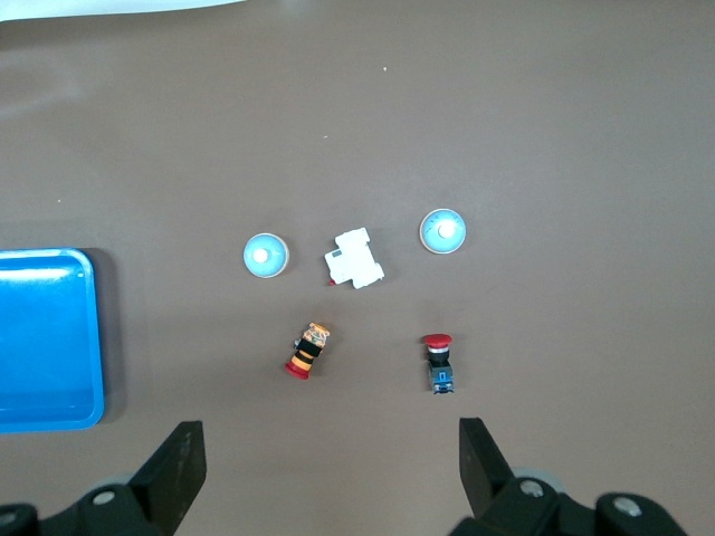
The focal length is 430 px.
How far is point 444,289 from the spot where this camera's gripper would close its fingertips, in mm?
483

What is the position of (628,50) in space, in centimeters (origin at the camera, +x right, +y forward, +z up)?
(37.7, 60.2, 30.8)

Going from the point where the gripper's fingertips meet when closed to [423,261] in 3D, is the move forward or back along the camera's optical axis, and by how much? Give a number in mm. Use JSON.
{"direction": "forward", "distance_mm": 462}

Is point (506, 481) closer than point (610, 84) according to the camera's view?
Yes

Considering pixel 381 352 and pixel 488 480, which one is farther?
pixel 381 352

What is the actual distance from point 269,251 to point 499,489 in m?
0.516

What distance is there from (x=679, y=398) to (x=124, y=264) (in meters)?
0.840

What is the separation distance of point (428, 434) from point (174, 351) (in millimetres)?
397

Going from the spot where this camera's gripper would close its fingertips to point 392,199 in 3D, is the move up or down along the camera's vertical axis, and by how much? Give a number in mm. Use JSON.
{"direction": "up", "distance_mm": 161}

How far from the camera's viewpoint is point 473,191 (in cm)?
61.9

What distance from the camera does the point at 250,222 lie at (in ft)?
2.063

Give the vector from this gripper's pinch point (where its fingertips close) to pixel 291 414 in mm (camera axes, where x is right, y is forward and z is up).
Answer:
(-92, 479, -156)

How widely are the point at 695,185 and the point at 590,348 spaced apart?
275mm

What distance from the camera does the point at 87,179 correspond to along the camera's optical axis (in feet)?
2.067

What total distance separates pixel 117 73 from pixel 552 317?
2.375ft

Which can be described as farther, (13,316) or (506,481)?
(13,316)

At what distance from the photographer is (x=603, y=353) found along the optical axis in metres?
0.626

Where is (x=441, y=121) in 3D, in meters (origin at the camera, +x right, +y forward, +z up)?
(0.116, 0.614, 0.212)

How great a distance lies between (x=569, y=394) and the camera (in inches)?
24.84

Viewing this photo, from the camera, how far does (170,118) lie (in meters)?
0.623

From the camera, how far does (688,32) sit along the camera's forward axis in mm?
598

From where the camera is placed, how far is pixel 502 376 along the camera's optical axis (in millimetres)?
632

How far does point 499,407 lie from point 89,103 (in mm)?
747

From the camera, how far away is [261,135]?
62.1 cm

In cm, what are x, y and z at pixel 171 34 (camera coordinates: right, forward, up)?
(-27.1, 61.6, 34.0)
